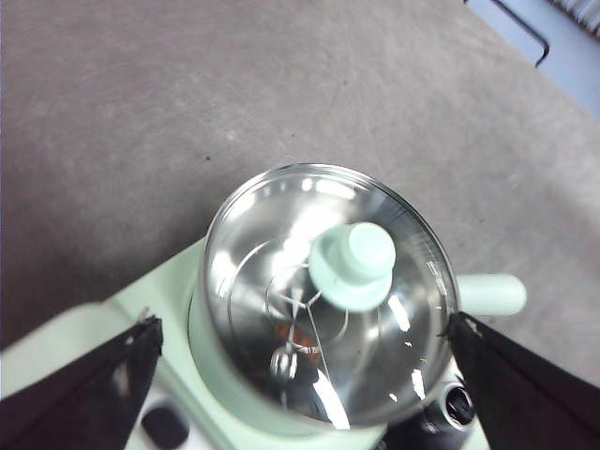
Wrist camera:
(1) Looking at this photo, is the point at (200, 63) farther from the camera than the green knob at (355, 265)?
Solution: Yes
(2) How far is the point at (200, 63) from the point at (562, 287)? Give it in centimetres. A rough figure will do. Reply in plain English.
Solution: Going straight from the point at (200, 63) to the point at (562, 287) covers 50 centimetres.
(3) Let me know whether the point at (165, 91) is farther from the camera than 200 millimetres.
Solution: Yes
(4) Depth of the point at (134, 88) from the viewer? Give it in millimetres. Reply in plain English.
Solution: The point at (134, 88) appears at a camera distance of 441 millimetres.
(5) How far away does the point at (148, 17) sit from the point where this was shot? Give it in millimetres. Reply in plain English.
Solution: The depth of the point at (148, 17) is 494 millimetres.
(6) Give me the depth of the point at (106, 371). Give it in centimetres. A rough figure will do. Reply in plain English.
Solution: The distance from the camera to the point at (106, 371) is 9 centimetres.
